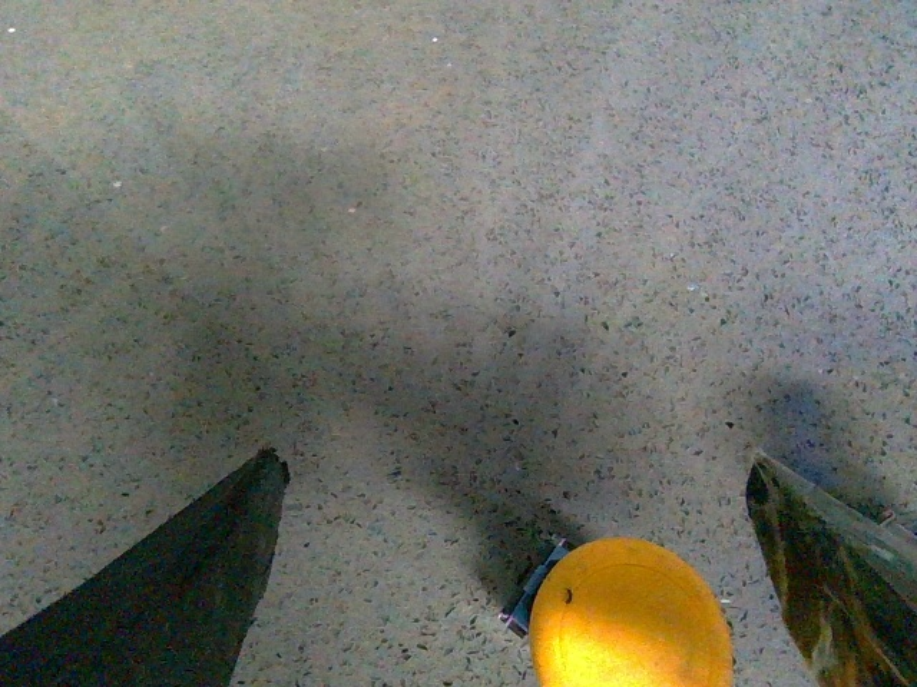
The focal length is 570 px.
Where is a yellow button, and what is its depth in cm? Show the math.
Location: (631, 614)
Edge pixels: (530, 611), (722, 611)
Span in pixels = 722 - 530 = 192 px
Actual span ≈ 3.7 cm
Depth = focal length * actual span / span in pixels = 570 * 3.7 / 192 = 11.0 cm
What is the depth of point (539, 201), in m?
0.247
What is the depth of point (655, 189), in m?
0.248
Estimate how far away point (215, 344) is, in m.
0.222
